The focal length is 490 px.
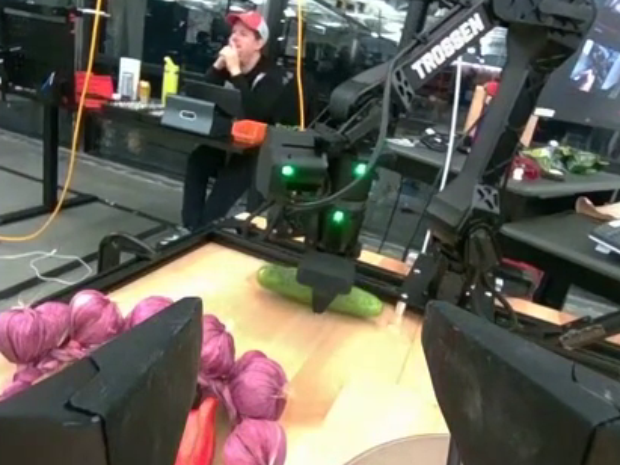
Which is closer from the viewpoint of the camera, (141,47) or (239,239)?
(239,239)

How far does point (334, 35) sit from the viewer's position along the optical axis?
10.447 feet

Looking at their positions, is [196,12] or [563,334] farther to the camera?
[196,12]

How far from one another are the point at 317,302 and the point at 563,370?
586mm

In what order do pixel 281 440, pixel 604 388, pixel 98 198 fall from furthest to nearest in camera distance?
pixel 98 198, pixel 281 440, pixel 604 388

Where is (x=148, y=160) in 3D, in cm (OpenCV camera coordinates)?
(-129.0, -57.1, 380.0)

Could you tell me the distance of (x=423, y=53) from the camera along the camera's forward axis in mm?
569

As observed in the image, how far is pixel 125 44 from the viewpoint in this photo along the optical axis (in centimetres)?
361.8

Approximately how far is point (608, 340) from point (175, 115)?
1882 millimetres

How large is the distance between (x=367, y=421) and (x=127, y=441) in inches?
18.36

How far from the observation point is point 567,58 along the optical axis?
0.579 metres

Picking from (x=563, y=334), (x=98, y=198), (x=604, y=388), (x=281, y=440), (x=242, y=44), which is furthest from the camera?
(x=98, y=198)

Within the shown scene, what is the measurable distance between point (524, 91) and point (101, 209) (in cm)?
300.8

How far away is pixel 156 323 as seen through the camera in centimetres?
8.6

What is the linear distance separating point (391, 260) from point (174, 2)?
11.006ft

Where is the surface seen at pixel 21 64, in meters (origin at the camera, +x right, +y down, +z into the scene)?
(-1.410, -0.824, 2.270)

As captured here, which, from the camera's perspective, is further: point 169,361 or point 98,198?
point 98,198

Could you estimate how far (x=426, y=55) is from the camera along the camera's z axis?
0.569 meters

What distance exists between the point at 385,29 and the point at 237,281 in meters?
2.807

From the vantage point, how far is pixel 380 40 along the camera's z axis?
10.280ft

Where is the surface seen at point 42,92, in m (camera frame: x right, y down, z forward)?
(-1.292, -0.676, 2.255)

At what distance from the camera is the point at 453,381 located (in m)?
0.093

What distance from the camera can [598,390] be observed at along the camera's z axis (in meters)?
0.068
